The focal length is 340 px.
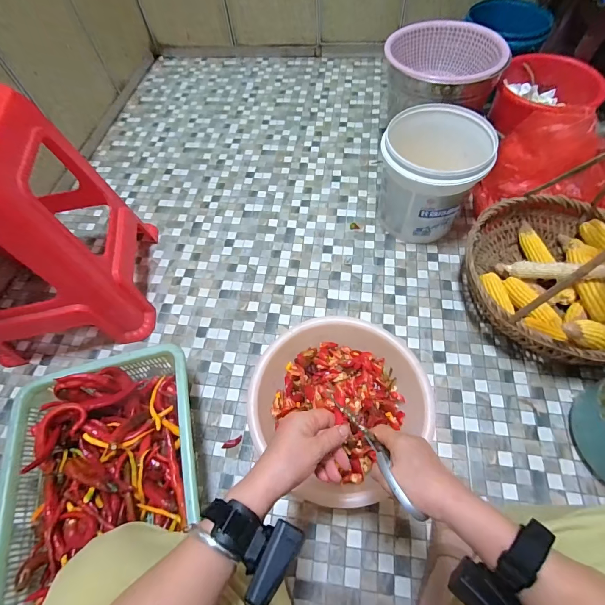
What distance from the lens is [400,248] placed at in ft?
3.17

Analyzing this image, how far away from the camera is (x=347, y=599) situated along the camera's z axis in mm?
597

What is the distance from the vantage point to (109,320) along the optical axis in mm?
814

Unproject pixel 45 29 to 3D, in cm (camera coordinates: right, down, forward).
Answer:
(-77.2, -81.9, 101.7)

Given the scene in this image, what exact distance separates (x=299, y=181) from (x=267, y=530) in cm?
99.4

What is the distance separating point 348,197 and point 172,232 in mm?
556

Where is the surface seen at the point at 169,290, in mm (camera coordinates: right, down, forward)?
(-369, -35, 940)

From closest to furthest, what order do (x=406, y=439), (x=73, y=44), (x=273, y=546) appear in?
(x=273, y=546) < (x=406, y=439) < (x=73, y=44)

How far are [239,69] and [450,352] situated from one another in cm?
143.3

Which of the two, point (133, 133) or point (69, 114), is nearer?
point (69, 114)

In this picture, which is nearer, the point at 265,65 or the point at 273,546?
the point at 273,546

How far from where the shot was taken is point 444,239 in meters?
0.95

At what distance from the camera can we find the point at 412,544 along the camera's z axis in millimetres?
632

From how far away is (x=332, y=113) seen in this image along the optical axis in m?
1.27

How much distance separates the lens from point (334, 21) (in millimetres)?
1362

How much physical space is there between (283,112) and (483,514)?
1355 mm

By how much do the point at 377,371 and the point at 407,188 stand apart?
44.2 cm

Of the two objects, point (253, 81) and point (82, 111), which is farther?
point (253, 81)

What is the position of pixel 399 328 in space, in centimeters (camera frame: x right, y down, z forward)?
(24.3, 6.5, 84.7)

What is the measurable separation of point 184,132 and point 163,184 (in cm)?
26.3

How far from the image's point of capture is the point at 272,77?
1412 mm

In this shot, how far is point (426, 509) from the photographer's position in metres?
0.34

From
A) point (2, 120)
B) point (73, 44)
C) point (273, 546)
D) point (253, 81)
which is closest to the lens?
point (273, 546)
